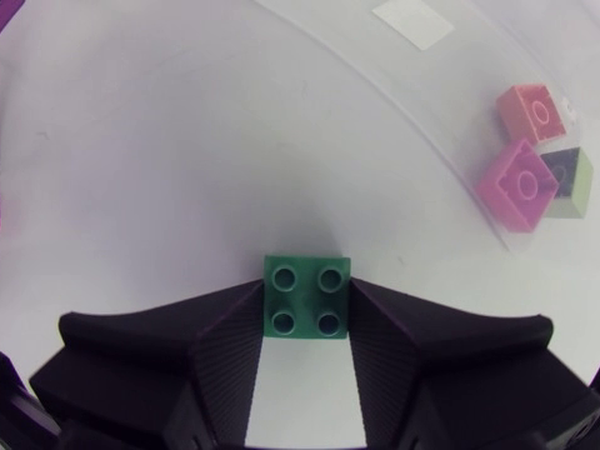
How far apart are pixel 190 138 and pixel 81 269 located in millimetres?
95

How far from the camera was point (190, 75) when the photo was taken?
0.126 meters

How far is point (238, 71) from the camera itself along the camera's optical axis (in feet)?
0.411

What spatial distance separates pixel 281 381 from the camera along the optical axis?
0.381 feet

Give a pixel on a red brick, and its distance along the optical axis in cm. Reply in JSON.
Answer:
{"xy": [530, 113], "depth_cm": 9.5}

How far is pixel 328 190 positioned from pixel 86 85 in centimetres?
16.8

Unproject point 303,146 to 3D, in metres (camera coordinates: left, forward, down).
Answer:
(-0.001, 0.122, -0.034)

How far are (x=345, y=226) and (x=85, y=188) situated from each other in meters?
0.140

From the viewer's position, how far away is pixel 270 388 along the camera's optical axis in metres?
0.116

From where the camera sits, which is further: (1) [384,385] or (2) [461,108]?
(2) [461,108]

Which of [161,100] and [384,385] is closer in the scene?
[384,385]

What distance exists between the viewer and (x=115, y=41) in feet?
0.427

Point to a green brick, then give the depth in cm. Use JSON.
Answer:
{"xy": [306, 296], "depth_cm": 10.8}

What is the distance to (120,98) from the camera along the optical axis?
0.415 feet

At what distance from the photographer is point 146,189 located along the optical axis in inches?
4.83

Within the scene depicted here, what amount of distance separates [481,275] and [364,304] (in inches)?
3.00

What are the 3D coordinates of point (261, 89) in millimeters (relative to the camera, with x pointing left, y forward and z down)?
(19, 124, -65)

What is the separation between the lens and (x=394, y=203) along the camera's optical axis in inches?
4.71
